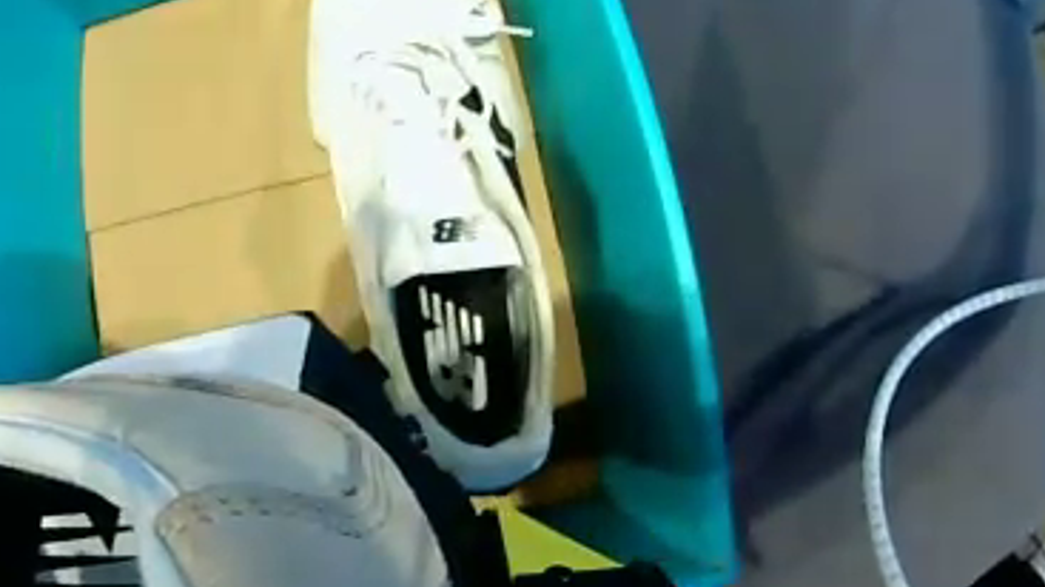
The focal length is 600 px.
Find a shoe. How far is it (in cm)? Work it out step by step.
Position in the image: (414, 106)
Endpoints: (347, 222), (522, 201)
Span in the image = sqrt((522 - 347)**2 + (222 - 201)**2) = 176 px
Physical span ~ 7.1 cm
Distance = focal length * physical span / span in the image = 600 * 7.1 / 176 = 24.2 cm
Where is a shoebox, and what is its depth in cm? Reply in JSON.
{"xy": [129, 192], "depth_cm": 32.5}
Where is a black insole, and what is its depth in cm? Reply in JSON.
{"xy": [465, 357], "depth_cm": 28.6}
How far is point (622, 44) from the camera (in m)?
0.208
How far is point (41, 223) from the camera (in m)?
0.274
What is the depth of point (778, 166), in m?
0.356
